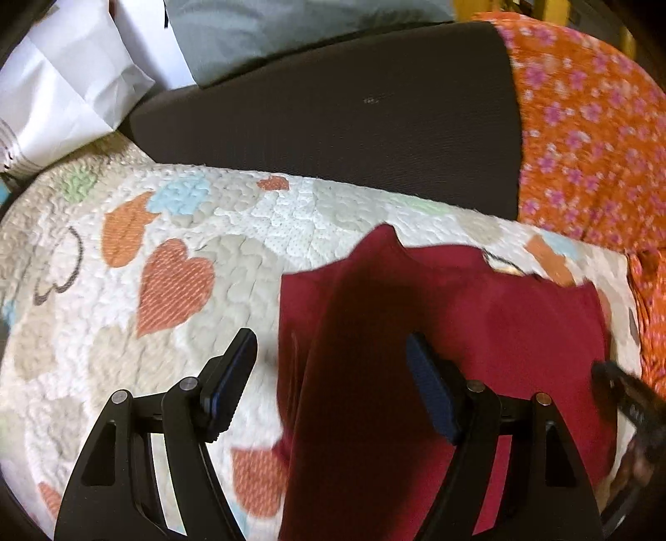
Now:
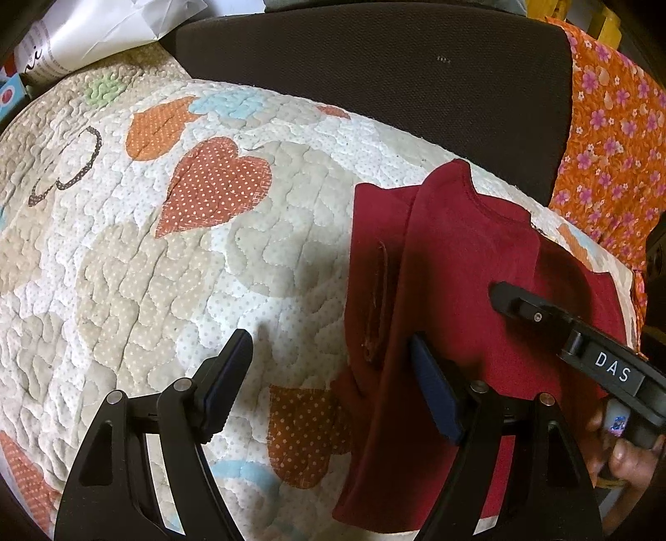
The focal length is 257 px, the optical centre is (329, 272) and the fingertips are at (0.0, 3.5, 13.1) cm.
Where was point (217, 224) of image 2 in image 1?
[178, 325]
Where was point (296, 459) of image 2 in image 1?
[257, 497]
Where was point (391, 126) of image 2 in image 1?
[334, 182]
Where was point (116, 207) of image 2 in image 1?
[104, 312]
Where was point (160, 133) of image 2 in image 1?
[127, 238]
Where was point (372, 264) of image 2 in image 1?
[291, 353]
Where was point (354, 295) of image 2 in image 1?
[281, 378]
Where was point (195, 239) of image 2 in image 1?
[164, 339]
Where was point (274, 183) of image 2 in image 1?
[217, 281]
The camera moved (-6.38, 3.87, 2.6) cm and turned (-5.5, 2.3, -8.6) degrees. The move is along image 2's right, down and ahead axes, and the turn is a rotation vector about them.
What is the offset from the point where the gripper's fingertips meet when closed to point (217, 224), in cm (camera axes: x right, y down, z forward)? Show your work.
Match in image 1: (178, 325)
Lens distortion: too large to triangulate
Estimated depth: about 15.7 cm
Right of the camera: about -7.4 cm
Down from the camera: about -3.2 cm
Offset = (right, down, depth) - fingertips = (-7.4, -3.2, 15.7) - (0.0, 3.5, 13.1) = (-7.4, -6.7, 2.6) cm
Between the fingers? no
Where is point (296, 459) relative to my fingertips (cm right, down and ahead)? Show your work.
Match in image 1: (257, 497)
Lens distortion: too large to triangulate
Estimated depth: about 11.2 cm
Right of the camera: about -1.8 cm
Down from the camera: about 10.2 cm
Offset = (right, down, depth) - fingertips = (-1.8, 10.2, 11.2) - (0.0, 3.5, 13.1) = (-1.8, 6.7, -1.9) cm
Between the fingers? no
